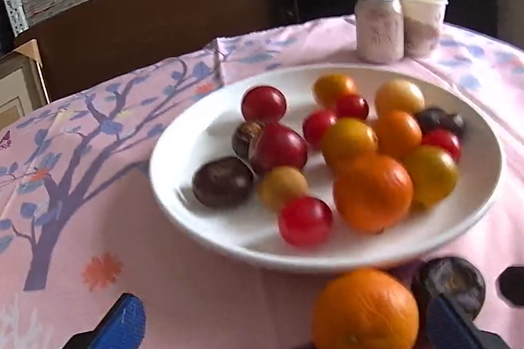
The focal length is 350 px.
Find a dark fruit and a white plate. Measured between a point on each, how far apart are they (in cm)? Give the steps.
Dark fruit: pixel (222, 184), depth ≈ 22.2 cm
White plate: pixel (244, 232), depth ≈ 20.8 cm
Difference across the image ≈ 3.4 cm
Depth difference = 22.2 - 20.8 = 1.4 cm
Distance = √(difference across the image² + depth difference²) = √(3.4² + 1.4²) = 3.7 cm
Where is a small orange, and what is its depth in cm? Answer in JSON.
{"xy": [364, 314], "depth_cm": 12.8}
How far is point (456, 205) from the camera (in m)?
0.199
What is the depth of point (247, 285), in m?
0.192
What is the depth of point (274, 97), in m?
0.290
